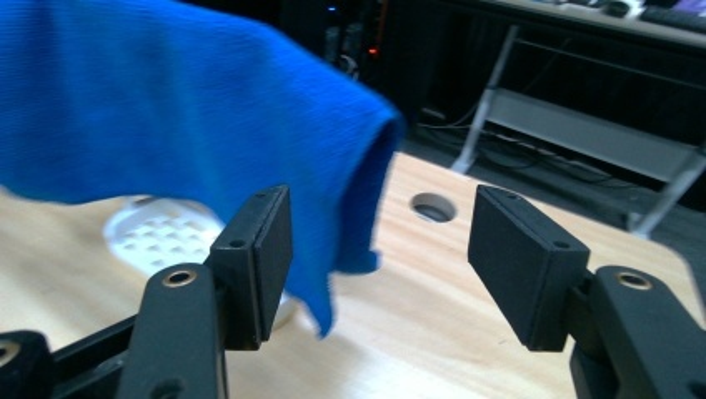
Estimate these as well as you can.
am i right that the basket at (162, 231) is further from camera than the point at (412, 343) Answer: Yes
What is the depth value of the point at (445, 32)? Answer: 136.4 cm
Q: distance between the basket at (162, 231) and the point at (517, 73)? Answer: 178.0 cm
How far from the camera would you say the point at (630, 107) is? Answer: 158.8 cm
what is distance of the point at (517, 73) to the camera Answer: 168.9 cm
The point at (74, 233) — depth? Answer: 30.6 cm
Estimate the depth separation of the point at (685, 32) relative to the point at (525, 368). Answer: 63.5 cm
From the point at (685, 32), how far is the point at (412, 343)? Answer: 112.8 cm
